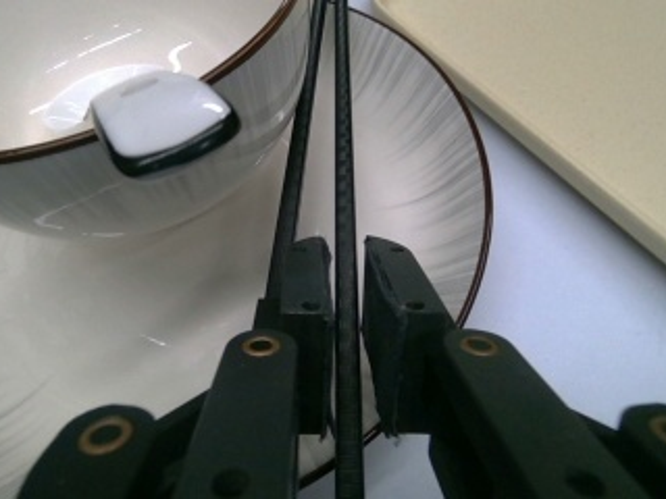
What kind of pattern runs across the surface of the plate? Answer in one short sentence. It has fine grey streaks radiating towards its rim.
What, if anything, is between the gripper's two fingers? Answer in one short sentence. A thin black rod with a woven-looking texture runs between the fingers.
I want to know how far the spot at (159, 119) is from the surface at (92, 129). 0.026 m
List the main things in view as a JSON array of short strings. ["bowl", "plate", "white and black clip-like object", "thin black rods", "beige tray or board", "black gripper"]
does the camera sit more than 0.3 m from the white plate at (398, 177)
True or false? False
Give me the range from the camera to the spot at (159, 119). 0.059 m
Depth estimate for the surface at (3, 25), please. 0.128 m
